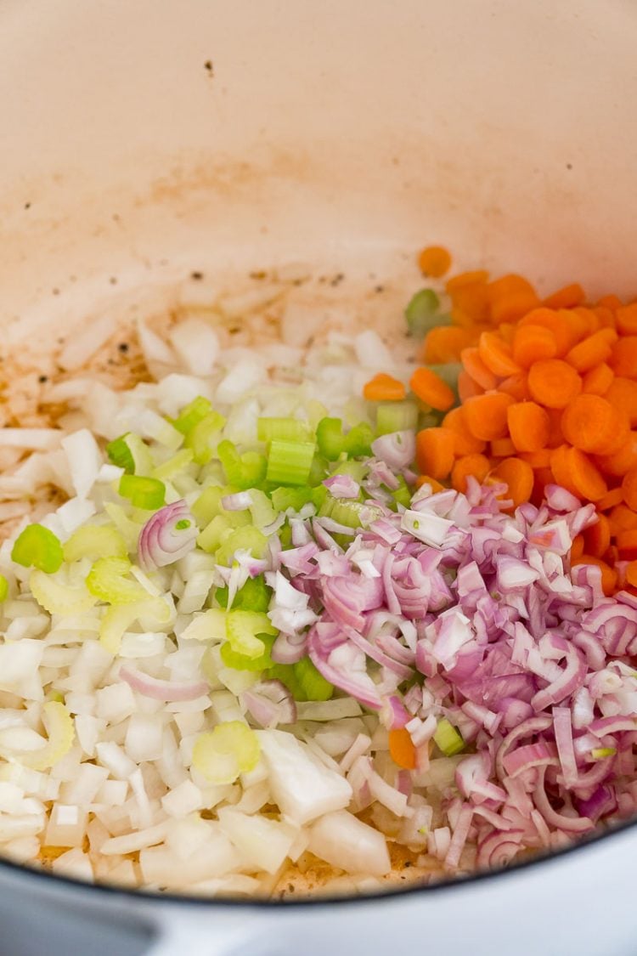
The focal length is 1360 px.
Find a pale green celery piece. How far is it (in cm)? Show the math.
Pixel: (94, 543)
Opposite edges: (62, 545), (124, 540)
Size in the image = √((124 - 62)² + (545 - 540)²) = 62 px
Physical size ≈ 1.6 cm
Distance from the camera = focal length × physical size / size in the image = 1360 × 1.6 / 62 = 35.1 cm
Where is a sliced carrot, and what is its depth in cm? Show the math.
Pixel: (592, 423)
Opposite edges: (562, 414), (627, 432)
Size in the image = √((627 - 562)² + (432 - 414)²) = 67 px
Physical size ≈ 1.8 cm
Distance from the camera = focal length × physical size / size in the image = 1360 × 1.8 / 67 = 36.5 cm
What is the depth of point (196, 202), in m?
0.426
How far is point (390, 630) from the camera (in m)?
0.339
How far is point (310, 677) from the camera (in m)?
0.337
